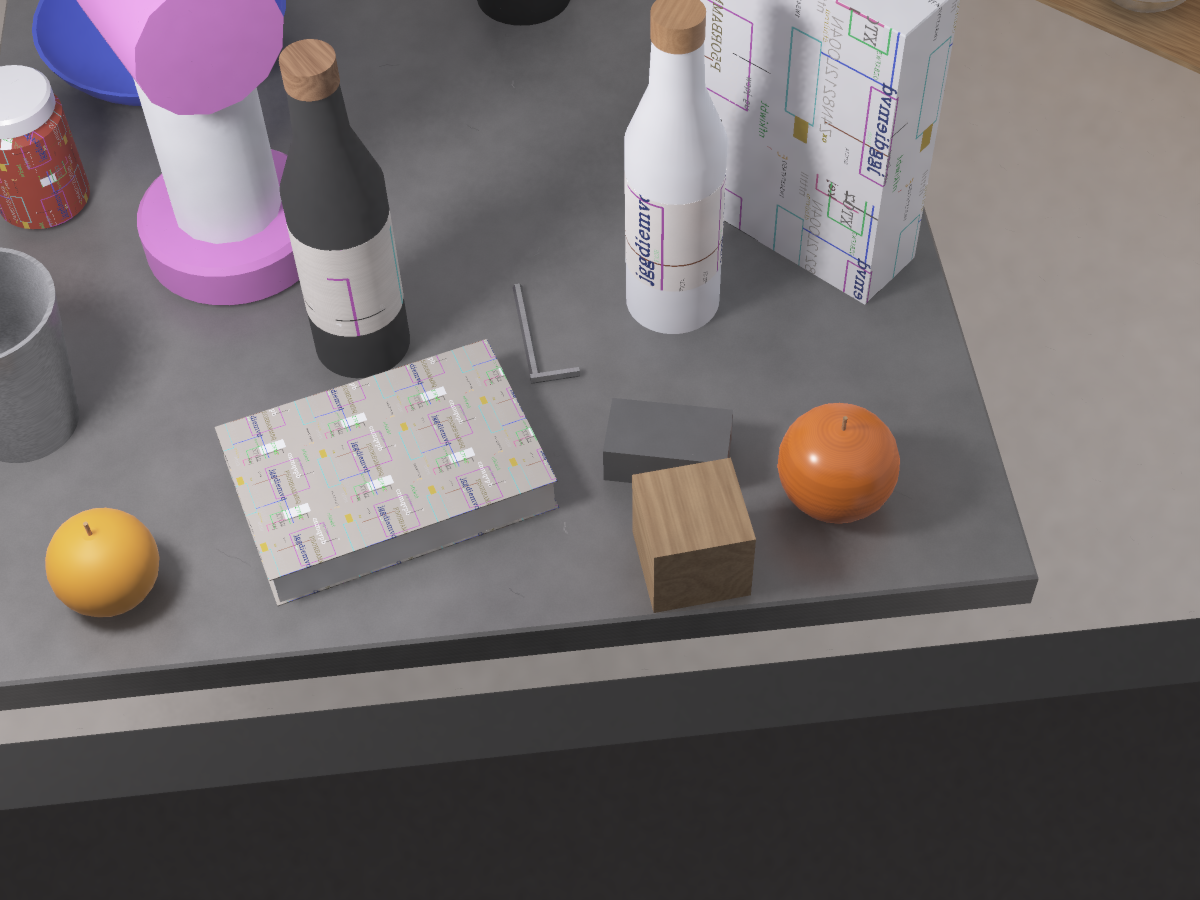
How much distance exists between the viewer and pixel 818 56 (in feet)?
3.304

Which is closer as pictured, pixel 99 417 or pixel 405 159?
pixel 99 417

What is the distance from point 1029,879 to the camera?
58.9cm

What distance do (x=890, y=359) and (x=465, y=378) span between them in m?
0.265

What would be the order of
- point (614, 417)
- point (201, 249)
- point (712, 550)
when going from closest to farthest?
point (712, 550), point (614, 417), point (201, 249)

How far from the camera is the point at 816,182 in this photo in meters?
1.080

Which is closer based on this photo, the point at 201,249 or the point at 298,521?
the point at 298,521

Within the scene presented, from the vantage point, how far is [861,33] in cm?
97.2

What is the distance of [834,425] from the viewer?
98.6cm

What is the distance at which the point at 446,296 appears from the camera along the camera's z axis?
44.74 inches

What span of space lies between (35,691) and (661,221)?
0.445m

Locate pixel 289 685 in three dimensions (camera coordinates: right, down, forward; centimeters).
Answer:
(-33.1, 25.1, 187.7)

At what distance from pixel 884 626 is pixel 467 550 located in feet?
3.207

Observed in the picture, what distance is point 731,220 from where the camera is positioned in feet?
3.822

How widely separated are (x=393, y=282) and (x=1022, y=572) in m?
0.406

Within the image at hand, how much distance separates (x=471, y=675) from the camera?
1880mm

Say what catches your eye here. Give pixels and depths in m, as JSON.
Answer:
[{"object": "bottle", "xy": [339, 223], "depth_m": 0.988}, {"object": "hex key", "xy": [531, 347], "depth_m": 1.102}]

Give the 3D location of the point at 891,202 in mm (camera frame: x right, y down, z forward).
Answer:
(176, -150, 1064)
